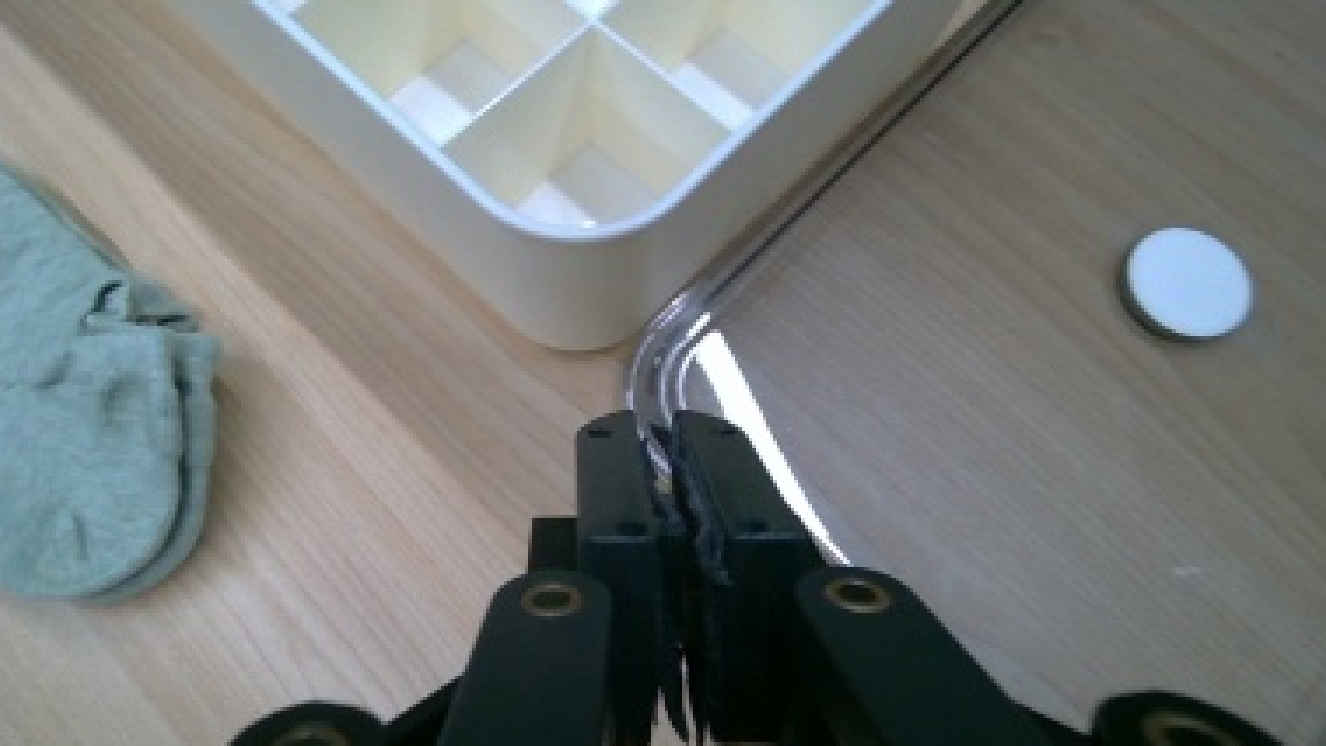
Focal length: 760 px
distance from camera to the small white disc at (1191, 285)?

22.0 cm.

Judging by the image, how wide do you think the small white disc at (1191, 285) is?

3.8 cm.

